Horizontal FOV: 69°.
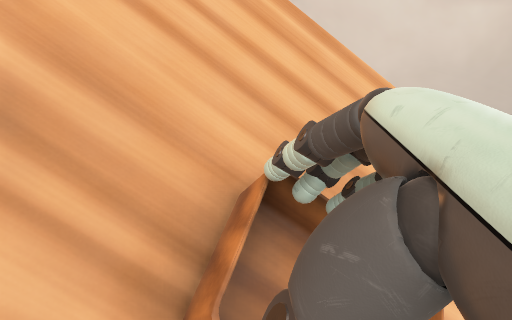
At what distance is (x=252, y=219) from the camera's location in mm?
189

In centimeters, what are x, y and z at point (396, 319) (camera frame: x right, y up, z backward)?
(2.8, -3.2, -7.5)

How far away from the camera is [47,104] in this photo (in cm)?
20.8

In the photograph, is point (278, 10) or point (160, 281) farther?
point (278, 10)

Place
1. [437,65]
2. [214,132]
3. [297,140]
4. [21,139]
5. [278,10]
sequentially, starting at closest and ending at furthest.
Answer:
[297,140], [21,139], [214,132], [278,10], [437,65]

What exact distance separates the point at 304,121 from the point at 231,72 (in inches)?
2.91

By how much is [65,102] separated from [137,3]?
4.45 inches

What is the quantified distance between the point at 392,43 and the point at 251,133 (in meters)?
0.956

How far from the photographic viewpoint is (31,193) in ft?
0.596

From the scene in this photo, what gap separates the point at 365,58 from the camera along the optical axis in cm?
114.6

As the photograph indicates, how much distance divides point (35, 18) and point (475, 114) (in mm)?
250

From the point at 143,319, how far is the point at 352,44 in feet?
3.589

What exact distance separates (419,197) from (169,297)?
154 mm

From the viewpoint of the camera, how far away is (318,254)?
8.3cm

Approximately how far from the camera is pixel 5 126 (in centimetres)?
19.1

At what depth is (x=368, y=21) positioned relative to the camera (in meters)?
1.068

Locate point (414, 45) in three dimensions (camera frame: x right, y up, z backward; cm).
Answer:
(45.3, 32.7, -107.4)

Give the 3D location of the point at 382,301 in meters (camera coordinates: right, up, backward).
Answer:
(0.025, -0.028, -0.074)

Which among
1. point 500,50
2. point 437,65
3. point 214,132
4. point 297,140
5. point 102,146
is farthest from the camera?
point 437,65

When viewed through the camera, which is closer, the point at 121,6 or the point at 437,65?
the point at 121,6

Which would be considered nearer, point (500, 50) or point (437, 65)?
point (500, 50)

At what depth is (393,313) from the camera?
0.074 metres

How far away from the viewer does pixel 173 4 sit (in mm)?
307
